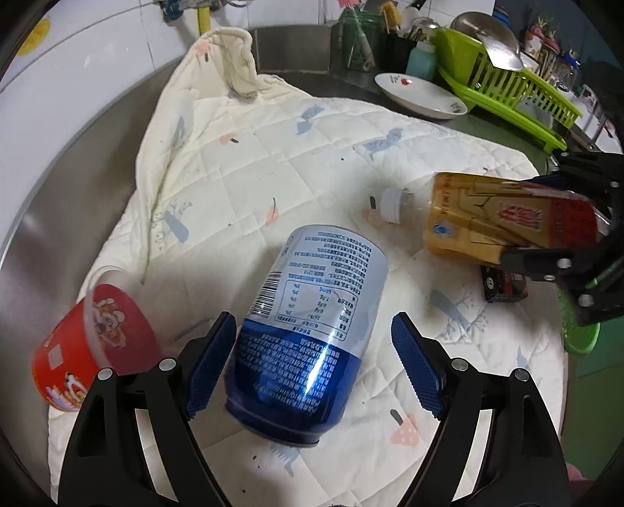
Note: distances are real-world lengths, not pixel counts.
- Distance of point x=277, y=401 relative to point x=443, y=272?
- The distance is about 6 inches.
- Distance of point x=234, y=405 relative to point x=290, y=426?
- The distance is about 1 inch.
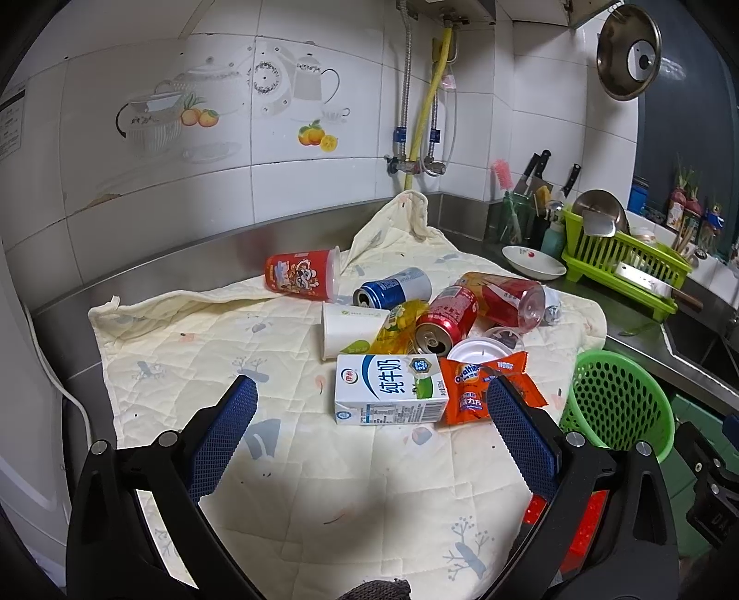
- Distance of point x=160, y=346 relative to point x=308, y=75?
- The distance is about 21 inches.
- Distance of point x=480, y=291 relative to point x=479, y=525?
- The distance is about 12 inches.
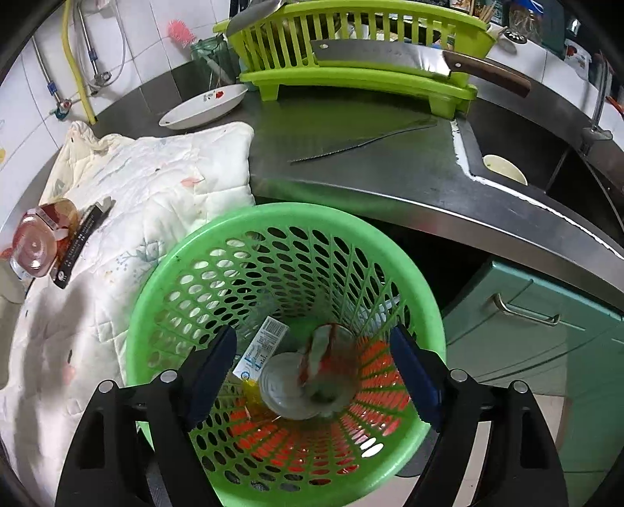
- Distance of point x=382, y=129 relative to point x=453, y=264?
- The distance is about 7 inches.
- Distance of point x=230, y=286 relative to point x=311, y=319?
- The distance is about 6 inches.
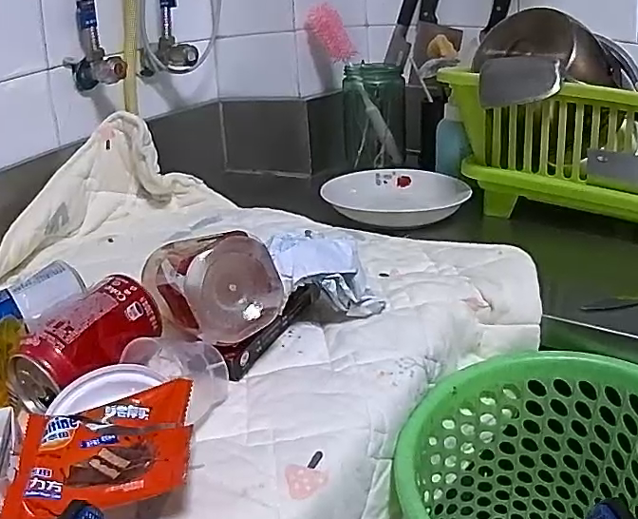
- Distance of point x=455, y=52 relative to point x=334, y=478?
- The distance is about 31 inches.
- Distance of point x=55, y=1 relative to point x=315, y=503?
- The distance is about 27 inches.
